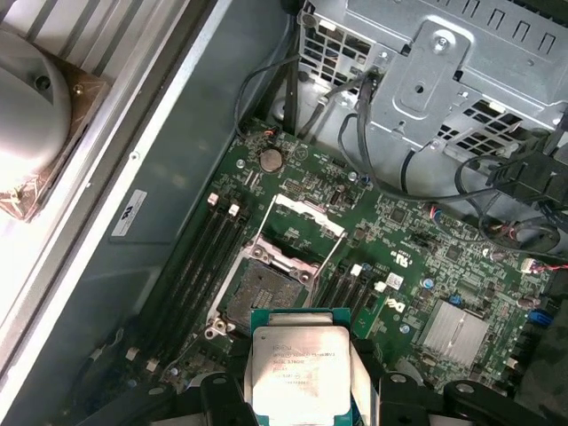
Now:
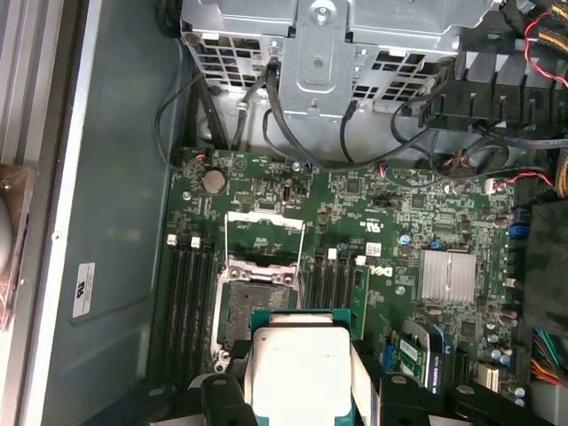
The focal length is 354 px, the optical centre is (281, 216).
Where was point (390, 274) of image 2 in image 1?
[400, 310]
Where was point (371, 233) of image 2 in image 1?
[398, 265]
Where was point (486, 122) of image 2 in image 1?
[555, 204]
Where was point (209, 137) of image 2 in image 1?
[281, 117]
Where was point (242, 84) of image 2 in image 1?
[331, 80]
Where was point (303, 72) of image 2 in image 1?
[402, 92]
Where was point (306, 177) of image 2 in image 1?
[358, 189]
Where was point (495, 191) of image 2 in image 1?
[531, 272]
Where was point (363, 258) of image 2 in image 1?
[383, 286]
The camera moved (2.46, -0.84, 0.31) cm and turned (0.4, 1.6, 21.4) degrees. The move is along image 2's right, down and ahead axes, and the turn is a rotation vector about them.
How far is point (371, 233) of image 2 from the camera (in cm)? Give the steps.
In image 1: (398, 265)
Lens distortion: small
With the camera's turn undone = (398, 265) rotated by (-0.4, -1.6, -21.4) degrees = (398, 223)
Parallax in x = 398 − 371 = 27 px
Pixels from centre = 398 − 281 = 117 px
Depth = (focal length × move right − pixels from centre × move ahead) ÷ parallax = (354 × 2.46 − 117 × 0.31) ÷ 27 = (870.84 − 36.27) ÷ 27 = 834.57 ÷ 27 = 30.9 cm
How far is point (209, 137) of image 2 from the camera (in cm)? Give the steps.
In image 1: (281, 117)
Lens distortion: small
With the camera's turn undone = (281, 117) rotated by (-0.4, -1.6, -21.4) degrees = (236, 128)
Parallax in x = 236 − 209 = 27 px
Pixels from centre = 236 − 281 = -45 px
Depth = (focal length × move right − pixels from centre × move ahead) ÷ parallax = (354 × 2.46 − (-45) × 0.31) ÷ 27 = (870.84 − (-13.95)) ÷ 27 = 884.79 ÷ 27 = 32.8 cm
